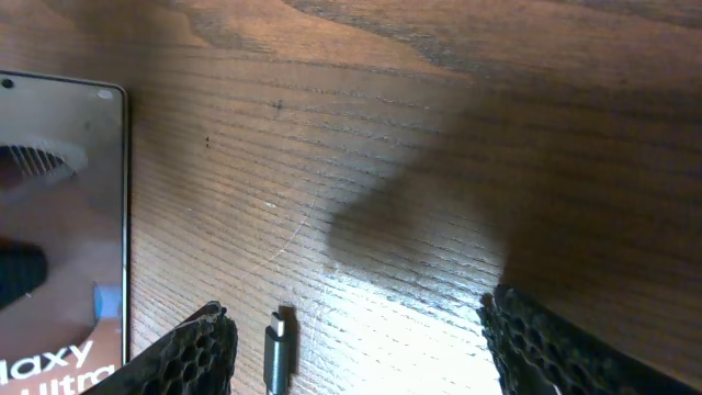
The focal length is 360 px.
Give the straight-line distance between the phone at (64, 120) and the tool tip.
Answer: 14.4 cm
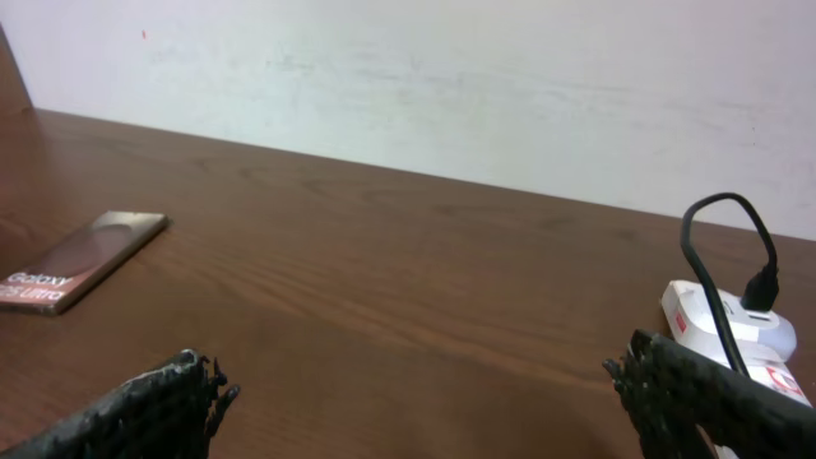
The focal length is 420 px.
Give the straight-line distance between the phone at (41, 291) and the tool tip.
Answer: 39.8 cm
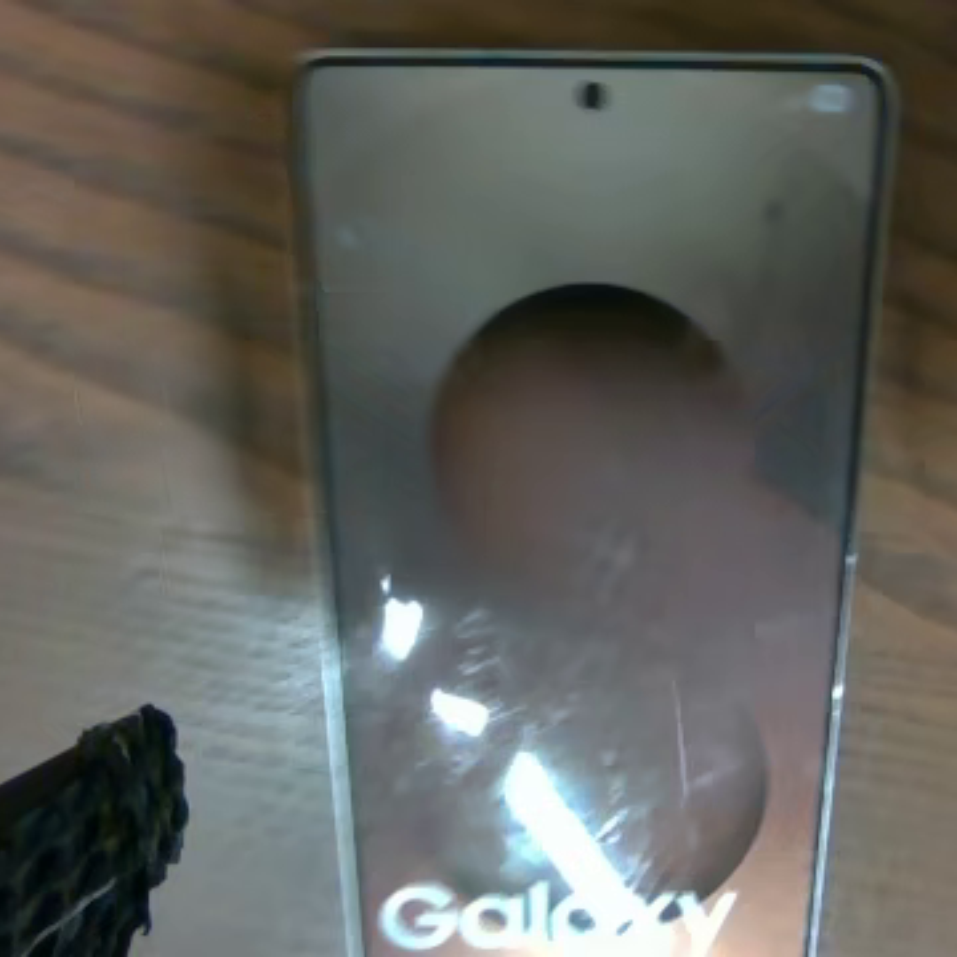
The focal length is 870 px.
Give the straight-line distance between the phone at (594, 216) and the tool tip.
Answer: 7.0 cm
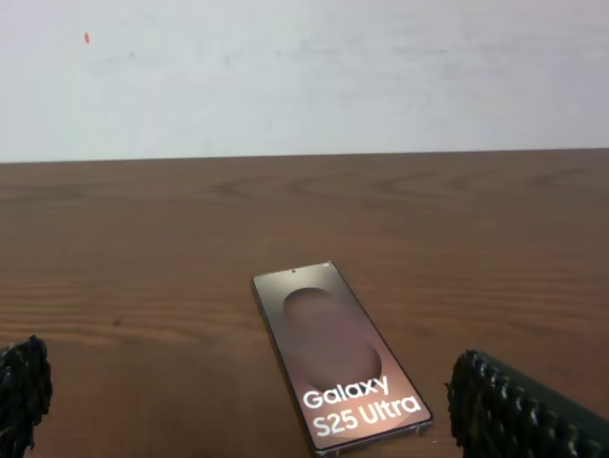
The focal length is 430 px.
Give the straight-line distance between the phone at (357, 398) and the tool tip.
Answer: 18.9 cm
